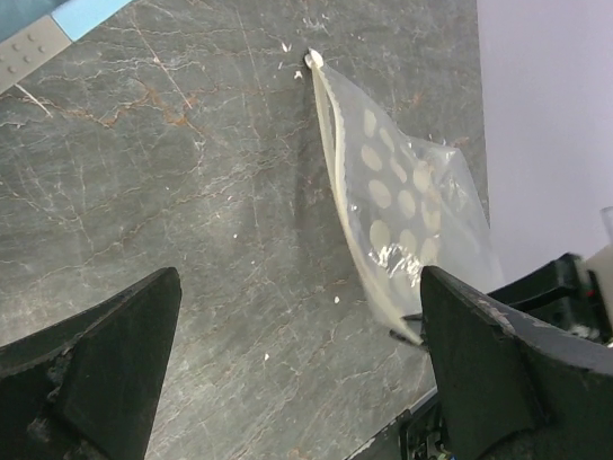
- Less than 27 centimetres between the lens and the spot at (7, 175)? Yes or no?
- yes
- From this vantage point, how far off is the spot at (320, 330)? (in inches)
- 15.2 inches
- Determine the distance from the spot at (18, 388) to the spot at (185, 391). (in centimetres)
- 23.0 centimetres
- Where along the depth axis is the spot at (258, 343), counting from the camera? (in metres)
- 0.329 metres
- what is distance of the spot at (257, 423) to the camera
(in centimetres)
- 32.6 centimetres
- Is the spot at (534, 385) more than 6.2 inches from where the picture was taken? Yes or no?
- no
